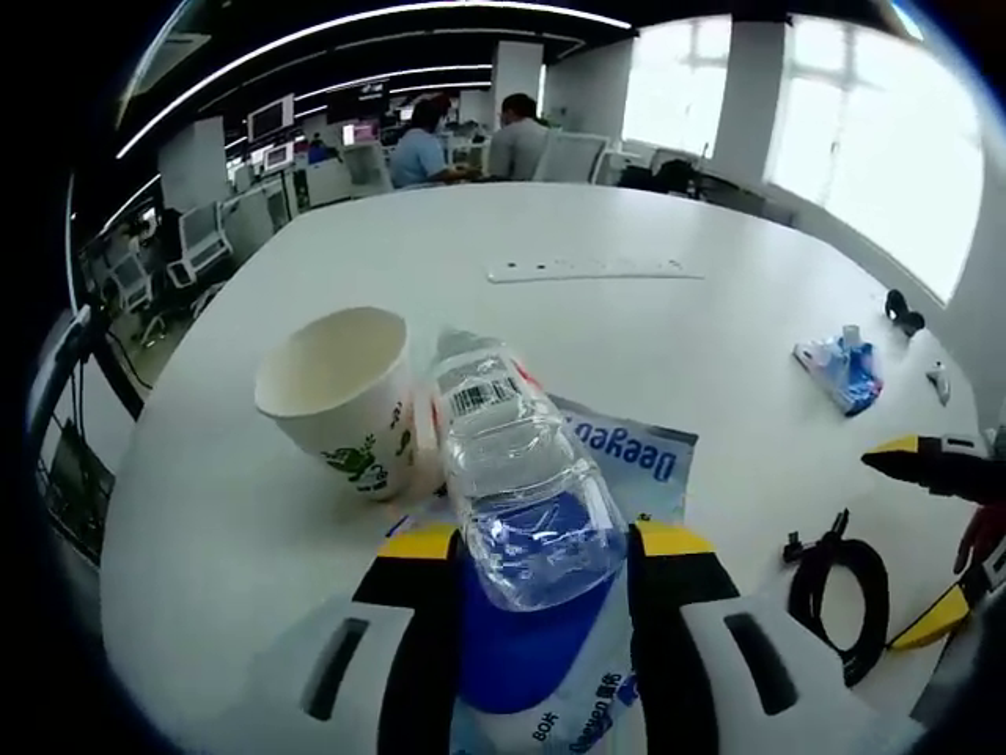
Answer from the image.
Prompt: will need to grip the bottle at <543, 526>, how wide is it
A: 1.7 centimeters
B: 5.0 centimeters
C: 2.4 centimeters
D: 3.5 centimeters
Response: B

Prompt: Depth check: which is nearer the camera, the bottle at <543, 526> or the paper cup?
A: the bottle
B: the paper cup
Response: A

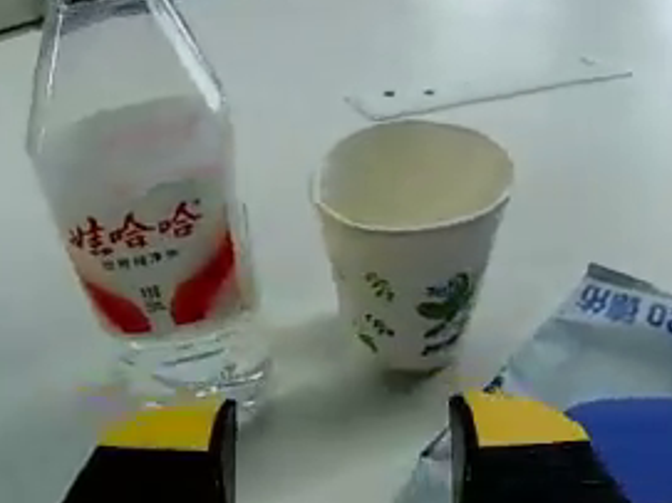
Prompt: Depth check: which is nearer the camera, the paper cup or the bottle?
A: the paper cup
B: the bottle
Response: B

